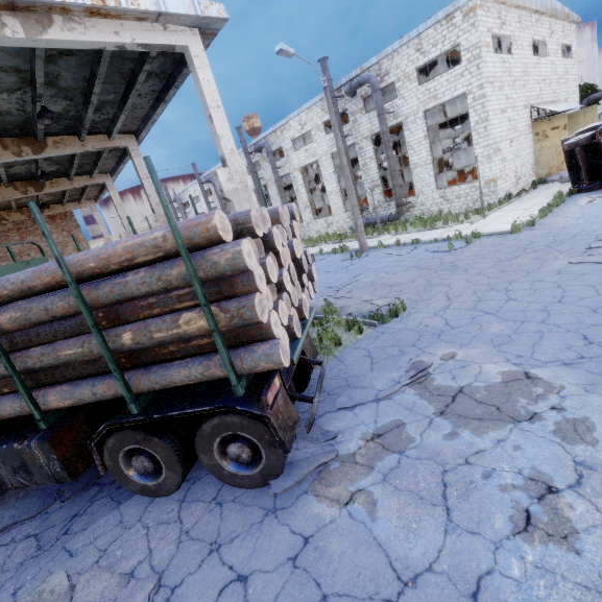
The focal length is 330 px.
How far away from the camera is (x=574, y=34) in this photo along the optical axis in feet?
91.8

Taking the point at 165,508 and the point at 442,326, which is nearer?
the point at 165,508

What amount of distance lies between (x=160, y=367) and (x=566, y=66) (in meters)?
38.2

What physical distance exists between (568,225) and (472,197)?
1038 cm

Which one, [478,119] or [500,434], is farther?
[478,119]

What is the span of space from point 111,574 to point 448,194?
2495 centimetres

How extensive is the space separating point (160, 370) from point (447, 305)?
7.24 m

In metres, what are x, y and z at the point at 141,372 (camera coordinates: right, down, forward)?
(-1.95, 0.88, 4.10)

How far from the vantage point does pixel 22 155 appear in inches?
455

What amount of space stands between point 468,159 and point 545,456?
40938mm

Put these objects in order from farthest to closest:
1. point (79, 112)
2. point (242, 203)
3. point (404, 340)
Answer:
1. point (79, 112)
2. point (242, 203)
3. point (404, 340)

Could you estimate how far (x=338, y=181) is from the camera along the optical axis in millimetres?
29867

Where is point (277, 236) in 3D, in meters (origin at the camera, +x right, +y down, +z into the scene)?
(-0.31, -0.85, 4.43)

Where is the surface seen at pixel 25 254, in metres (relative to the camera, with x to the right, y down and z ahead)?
(-18.09, -3.08, 22.34)

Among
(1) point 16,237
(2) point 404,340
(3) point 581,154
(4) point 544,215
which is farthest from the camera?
(1) point 16,237

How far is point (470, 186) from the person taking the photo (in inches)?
850

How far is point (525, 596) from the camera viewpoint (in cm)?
266

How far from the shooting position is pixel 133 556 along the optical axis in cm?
417

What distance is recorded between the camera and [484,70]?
18763 mm

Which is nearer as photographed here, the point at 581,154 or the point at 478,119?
the point at 581,154

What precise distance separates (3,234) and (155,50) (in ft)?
68.8

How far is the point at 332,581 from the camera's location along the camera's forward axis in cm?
320

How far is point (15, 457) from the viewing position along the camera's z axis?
4935 millimetres
